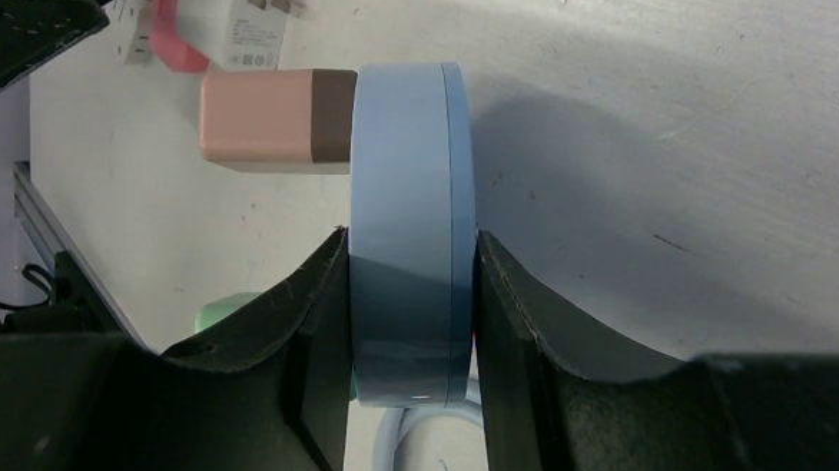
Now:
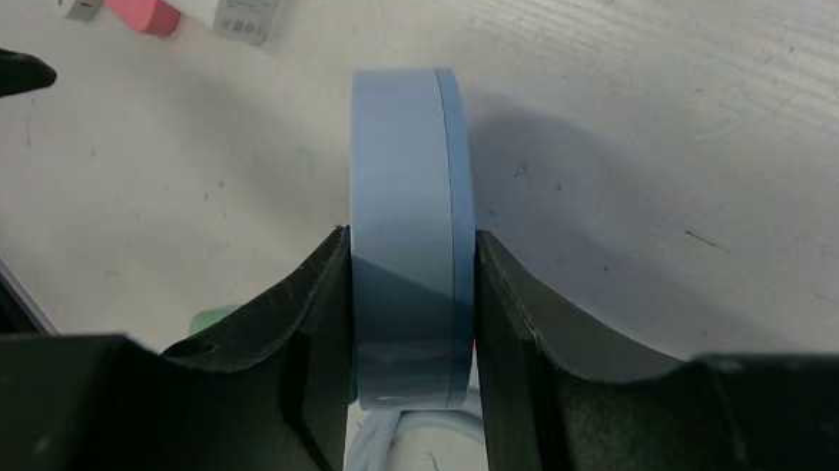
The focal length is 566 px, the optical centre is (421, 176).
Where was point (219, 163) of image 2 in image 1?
[250, 186]
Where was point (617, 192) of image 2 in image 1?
[585, 197]
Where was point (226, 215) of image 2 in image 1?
[260, 234]
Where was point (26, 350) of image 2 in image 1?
on the gripper
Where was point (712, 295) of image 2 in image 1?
[684, 301]
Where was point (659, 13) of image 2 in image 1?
[609, 11]
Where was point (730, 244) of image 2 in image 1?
[698, 247]
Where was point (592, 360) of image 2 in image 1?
on the gripper
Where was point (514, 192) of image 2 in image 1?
[493, 202]
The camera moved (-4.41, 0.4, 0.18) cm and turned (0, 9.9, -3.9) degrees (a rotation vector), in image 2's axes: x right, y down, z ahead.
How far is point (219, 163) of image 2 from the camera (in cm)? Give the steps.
In image 1: (250, 186)
Lens distortion: small
With the camera's turn undone = (250, 186) rotated by (0, -9.9, 3.9) degrees = (136, 171)
Parallax in x = 136 − 219 = -83 px
Pixels from centre = 136 − 421 = -285 px
Depth = (focal length × move right − pixels from centre × move ahead) / parallax = (566 × (-4.41) − (-285) × 0.18) / (-83) = (-2496.06 − (-51.3)) / (-83) = -2444.76 / (-83) = 29.5 cm
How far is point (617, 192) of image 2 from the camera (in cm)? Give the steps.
In image 1: (585, 197)
Lens distortion: small
With the camera's turn undone = (585, 197) rotated by (0, -9.9, 3.9) degrees = (481, 204)
Parallax in x = 481 − 617 = -136 px
Pixels from centre = 481 − 421 = 60 px
Depth = (focal length × move right − pixels from centre × move ahead) / parallax = (566 × (-4.41) − 60 × 0.18) / (-136) = (-2496.06 − 10.8) / (-136) = -2506.86 / (-136) = 18.4 cm
